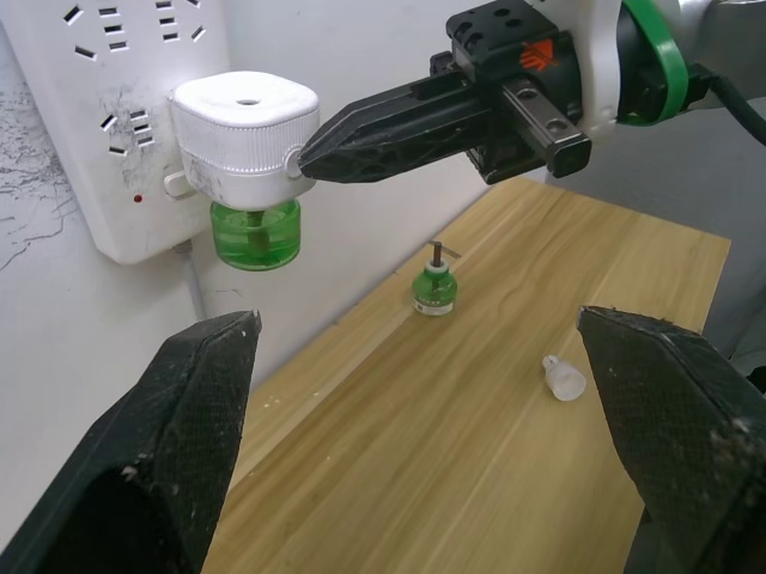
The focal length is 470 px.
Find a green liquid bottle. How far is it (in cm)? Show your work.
Pixel: (254, 233)
Edges: (213, 237), (300, 234)
Apparent size = √((300 − 213)² + (237 − 234)²) = 87 px
Actual size ≈ 4.0 cm
Depth = focal length × actual size ÷ apparent size = 470 × 4.0 ÷ 87 = 21.6 cm
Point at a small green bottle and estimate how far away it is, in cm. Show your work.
Pixel: (432, 287)
Edges: (433, 315), (436, 242)
Apparent size = √((436 − 433)² + (315 − 242)²) = 73 px
Actual size ≈ 7.2 cm
Depth = focal length × actual size ÷ apparent size = 470 × 7.2 ÷ 73 = 46.4 cm
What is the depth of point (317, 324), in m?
0.446
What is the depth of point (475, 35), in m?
0.173
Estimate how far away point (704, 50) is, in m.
0.176
